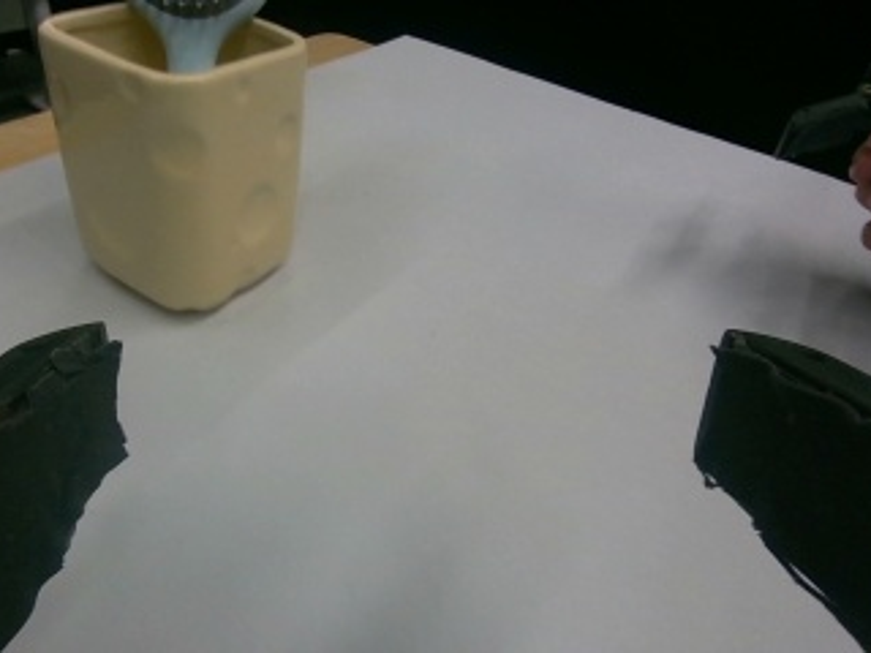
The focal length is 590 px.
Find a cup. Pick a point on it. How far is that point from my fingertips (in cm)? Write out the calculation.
Where the fingertips would meet: pixel (401, 366), depth ~ 11.4 cm
Cup: pixel (178, 153), depth ~ 21.3 cm
Forward = object depth - fingertip depth = 21.3 - 11.4 = 9.9 cm
Right of the fingertips ~ -7.2 cm
Down from the fingertips ~ -7.0 cm
Total distance = sqrt(forward**2 + right**2 + down**2) = sqrt(9.9**2 + (-7.2)**2 + (-7.0)**2) = 14.1 cm
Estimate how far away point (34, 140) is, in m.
0.412
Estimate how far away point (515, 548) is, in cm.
20.8
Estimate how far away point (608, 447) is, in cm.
24.7
